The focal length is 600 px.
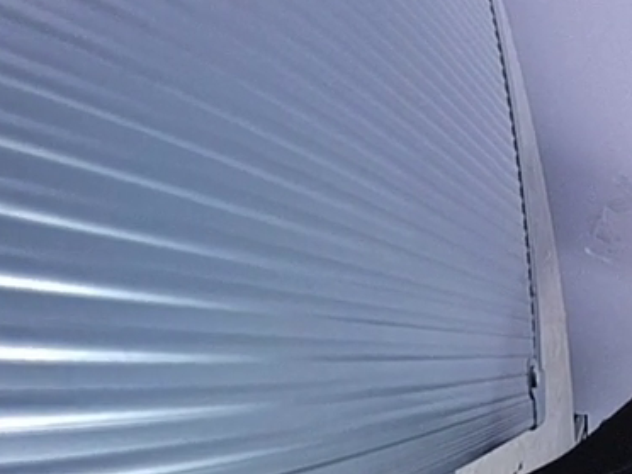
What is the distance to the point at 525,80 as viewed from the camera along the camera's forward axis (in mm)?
626

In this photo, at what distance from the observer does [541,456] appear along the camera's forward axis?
1.409ft

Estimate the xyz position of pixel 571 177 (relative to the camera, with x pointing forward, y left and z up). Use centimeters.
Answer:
(61.6, -27.9, 6.9)

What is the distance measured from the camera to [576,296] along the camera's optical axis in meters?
0.628

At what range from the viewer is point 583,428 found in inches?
25.16

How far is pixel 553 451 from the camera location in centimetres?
47.4

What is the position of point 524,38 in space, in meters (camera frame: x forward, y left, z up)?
(0.621, -0.232, 0.224)

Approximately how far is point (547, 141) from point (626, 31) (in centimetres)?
15.3

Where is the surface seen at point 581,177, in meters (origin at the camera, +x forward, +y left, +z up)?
(0.610, -0.289, 0.069)

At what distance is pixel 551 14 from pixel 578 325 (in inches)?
13.63

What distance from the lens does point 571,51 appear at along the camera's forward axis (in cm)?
59.6

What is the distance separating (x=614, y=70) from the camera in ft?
1.883

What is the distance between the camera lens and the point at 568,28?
1.951 feet

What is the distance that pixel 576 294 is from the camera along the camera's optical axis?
0.627 meters
